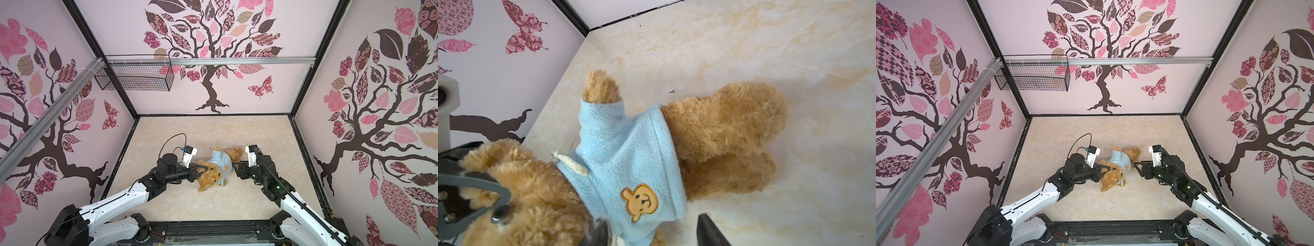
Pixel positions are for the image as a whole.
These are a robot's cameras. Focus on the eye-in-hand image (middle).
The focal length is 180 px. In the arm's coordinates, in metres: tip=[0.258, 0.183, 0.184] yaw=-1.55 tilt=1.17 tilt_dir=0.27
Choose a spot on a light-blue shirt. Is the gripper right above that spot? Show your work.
Light-blue shirt: pixel (624, 158)
Going straight down, the gripper lands at: (721, 245)
Offset right in the picture ≈ -0.036 m
Offset up in the picture ≈ 0.052 m
Picture right, in the arm's axes = (cos(yaw), sin(yaw)) = (cos(-1.55), sin(-1.55)) = (0.021, -1.000)
Picture up, in the arm's axes = (-sin(yaw), cos(yaw)) = (1.000, 0.021)
Move = offset right × picture right + offset up × picture up = -0.036 × (0.021, -1.000) + 0.052 × (1.000, 0.021) = (0.051, 0.037) m
New position = tip + move = (0.258, 0.183) + (0.051, 0.037) = (0.309, 0.220) m
Length of the move = √(0.051² + 0.037²) = 0.063 m
Lined up (within 0.02 m)? 0.063 ≥ 0.02, so no
